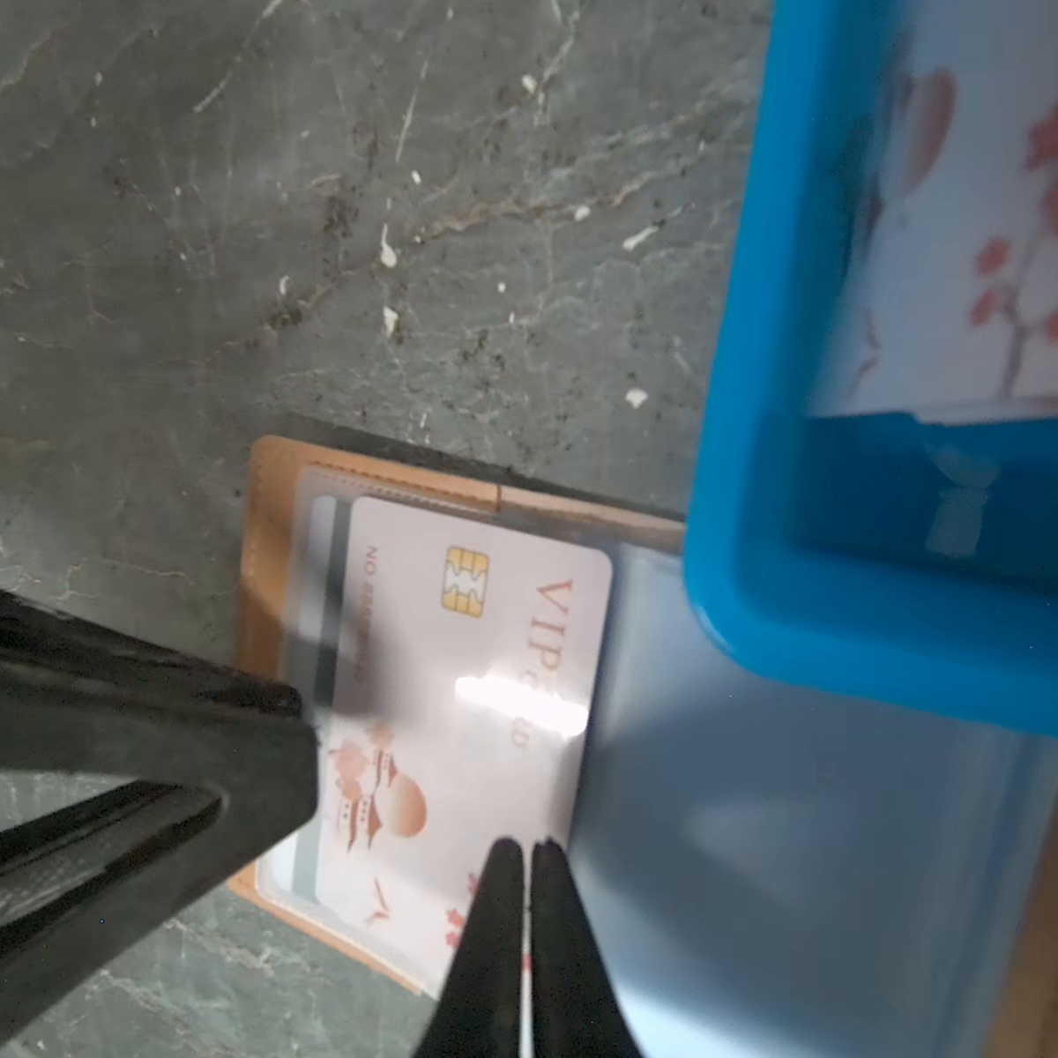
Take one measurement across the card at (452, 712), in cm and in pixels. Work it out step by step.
Actual size ≈ 8.7 cm
Opposite edges: (410, 963), (485, 523)
Size in pixels = sqrt((485 - 410)^2 + (963 - 523)^2) = 446 px
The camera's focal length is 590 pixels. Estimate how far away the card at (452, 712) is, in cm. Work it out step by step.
Depth = focal length * actual size / size in pixels = 590 * 8.7 / 446 = 11.5 cm
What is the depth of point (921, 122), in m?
0.065
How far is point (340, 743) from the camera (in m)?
0.126
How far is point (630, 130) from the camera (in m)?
0.104
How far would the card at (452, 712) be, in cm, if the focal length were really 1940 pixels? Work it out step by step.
Depth = focal length * actual size / size in pixels = 1940 * 8.7 / 446 = 37.8 cm
